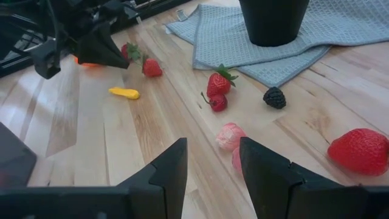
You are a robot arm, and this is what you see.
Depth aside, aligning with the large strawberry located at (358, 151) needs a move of 12.3 centimetres to the right and 3.1 centimetres down.
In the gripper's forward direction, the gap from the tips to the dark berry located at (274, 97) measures 12.8 centimetres.
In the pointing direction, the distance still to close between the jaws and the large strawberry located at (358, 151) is 4.2 centimetres.
